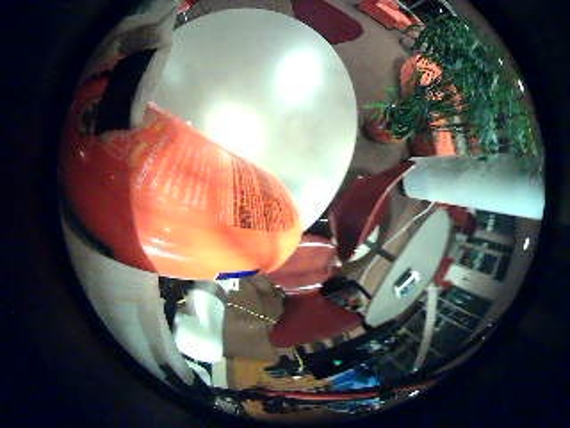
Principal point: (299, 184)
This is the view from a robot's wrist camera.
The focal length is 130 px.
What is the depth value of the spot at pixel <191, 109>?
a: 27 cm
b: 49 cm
a

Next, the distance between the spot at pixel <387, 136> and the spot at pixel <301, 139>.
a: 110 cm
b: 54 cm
a

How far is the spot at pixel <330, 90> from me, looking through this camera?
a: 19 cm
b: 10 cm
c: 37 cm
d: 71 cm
c

